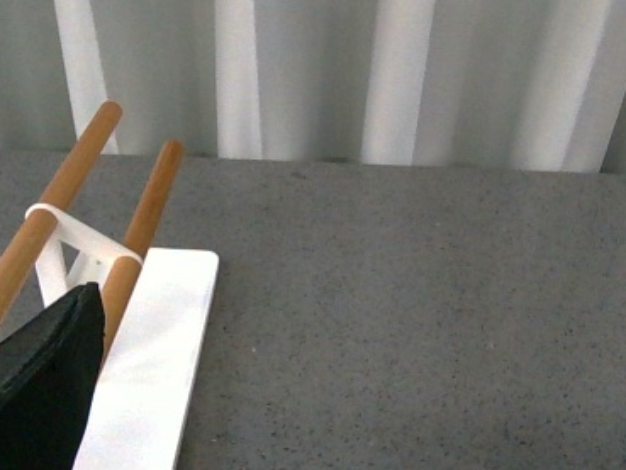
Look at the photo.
The TCP must translate sideways to align with the white tray at 141,416, by 11 centimeters to the left.
From the lens, the white tray at 141,416 is about 40 centimeters away.
